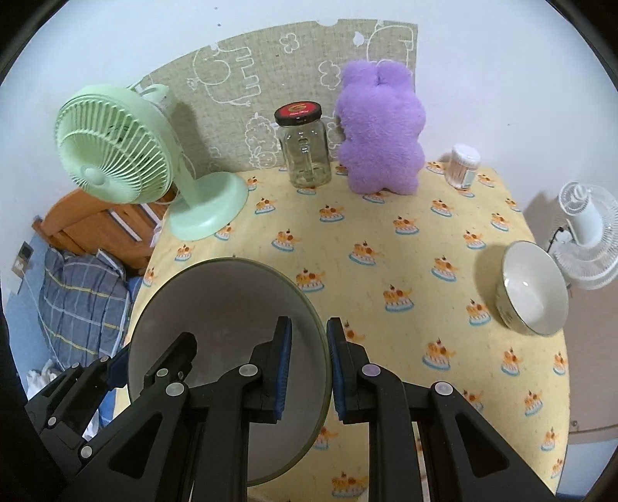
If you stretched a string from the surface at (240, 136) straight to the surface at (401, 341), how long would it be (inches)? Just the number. 17.3
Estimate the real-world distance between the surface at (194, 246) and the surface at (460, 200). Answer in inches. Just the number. 18.5
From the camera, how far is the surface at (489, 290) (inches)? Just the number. 10.1
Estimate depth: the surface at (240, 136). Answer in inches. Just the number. 15.8
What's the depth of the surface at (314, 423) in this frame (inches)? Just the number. 3.4
